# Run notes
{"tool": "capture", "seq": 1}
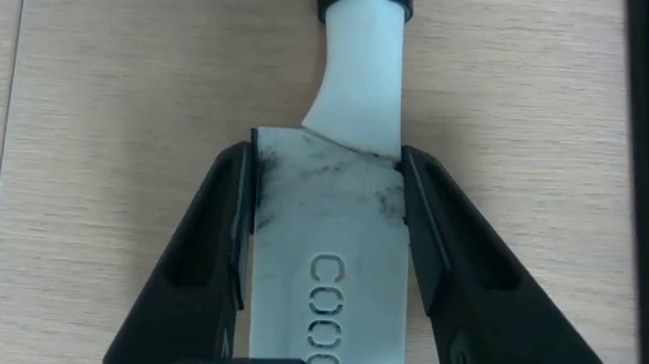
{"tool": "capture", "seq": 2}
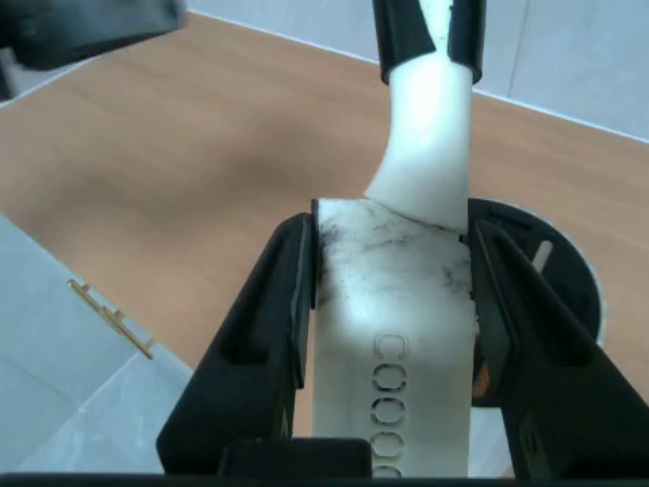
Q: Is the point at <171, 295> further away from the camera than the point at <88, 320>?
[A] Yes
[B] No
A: [B] No
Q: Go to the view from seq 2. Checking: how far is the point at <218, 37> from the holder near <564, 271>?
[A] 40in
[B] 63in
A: [A] 40in
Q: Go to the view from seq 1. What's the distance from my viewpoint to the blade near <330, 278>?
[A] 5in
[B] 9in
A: [A] 5in
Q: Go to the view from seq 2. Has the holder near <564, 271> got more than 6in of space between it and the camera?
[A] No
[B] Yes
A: [B] Yes
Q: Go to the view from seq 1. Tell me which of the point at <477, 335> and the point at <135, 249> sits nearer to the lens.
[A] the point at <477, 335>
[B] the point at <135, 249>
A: [A] the point at <477, 335>
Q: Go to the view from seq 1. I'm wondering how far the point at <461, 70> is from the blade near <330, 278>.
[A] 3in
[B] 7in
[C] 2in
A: [A] 3in
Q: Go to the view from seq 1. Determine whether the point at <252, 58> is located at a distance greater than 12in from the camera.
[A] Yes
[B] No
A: [B] No
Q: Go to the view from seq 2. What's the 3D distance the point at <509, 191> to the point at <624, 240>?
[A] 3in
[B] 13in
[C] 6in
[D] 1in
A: [C] 6in
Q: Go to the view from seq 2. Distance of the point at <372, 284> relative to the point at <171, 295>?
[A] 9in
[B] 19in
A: [B] 19in
